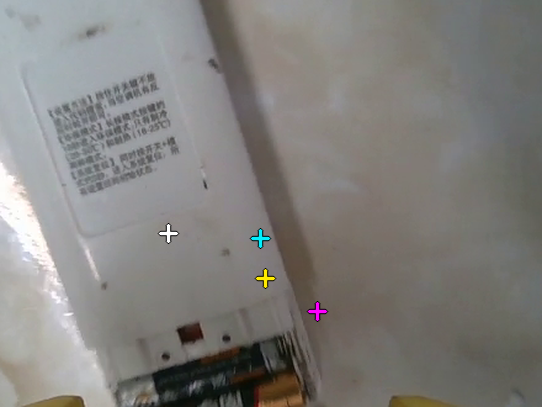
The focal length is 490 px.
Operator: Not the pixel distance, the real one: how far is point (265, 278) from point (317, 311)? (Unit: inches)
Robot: About 1.0 inches
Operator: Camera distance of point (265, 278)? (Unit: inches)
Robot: About 4.4 inches
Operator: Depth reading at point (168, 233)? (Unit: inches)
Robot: About 4.3 inches
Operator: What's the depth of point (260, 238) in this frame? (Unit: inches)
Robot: About 4.3 inches
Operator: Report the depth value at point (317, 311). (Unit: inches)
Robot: About 5.1 inches
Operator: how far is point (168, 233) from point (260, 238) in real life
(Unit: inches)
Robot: About 0.8 inches
